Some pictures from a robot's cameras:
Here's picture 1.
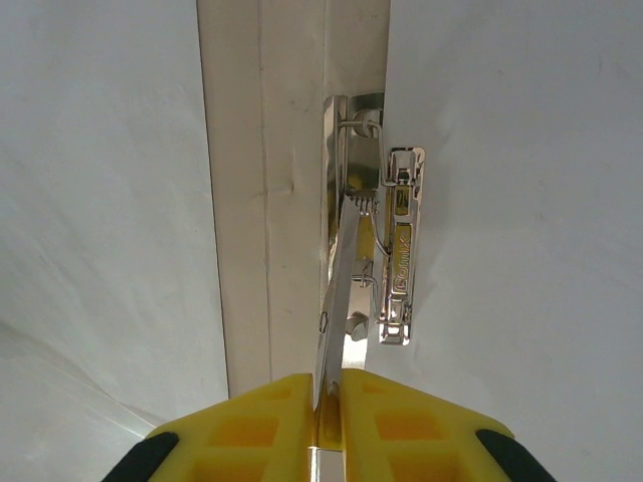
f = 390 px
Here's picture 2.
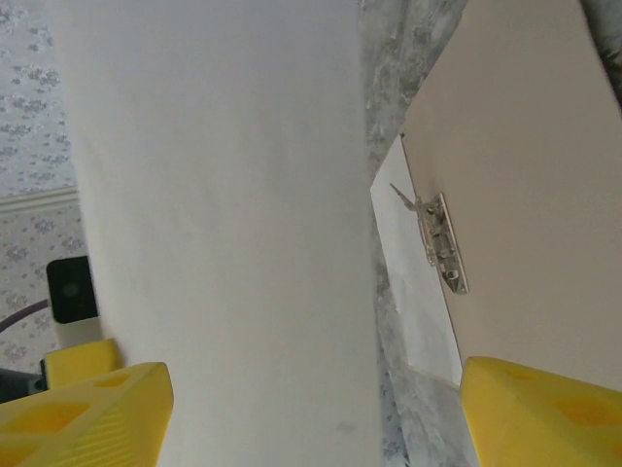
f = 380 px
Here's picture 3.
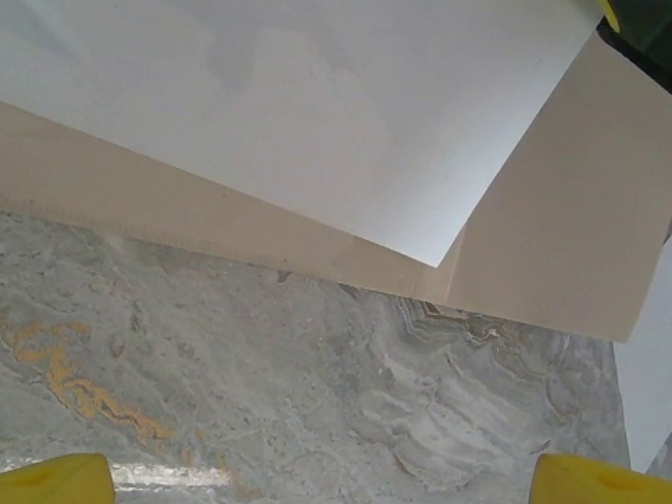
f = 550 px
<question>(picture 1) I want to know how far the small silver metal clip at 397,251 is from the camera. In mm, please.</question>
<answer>132 mm</answer>
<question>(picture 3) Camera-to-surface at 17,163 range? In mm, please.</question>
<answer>141 mm</answer>
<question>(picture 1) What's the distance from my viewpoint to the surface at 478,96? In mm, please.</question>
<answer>117 mm</answer>
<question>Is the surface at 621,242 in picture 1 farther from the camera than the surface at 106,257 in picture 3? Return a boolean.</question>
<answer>False</answer>
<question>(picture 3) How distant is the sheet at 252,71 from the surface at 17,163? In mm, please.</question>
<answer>77 mm</answer>
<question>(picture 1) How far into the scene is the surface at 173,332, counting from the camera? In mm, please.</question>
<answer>154 mm</answer>
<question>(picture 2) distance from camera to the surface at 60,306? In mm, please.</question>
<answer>233 mm</answer>
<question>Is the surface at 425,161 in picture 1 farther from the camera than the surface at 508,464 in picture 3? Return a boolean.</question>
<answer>False</answer>
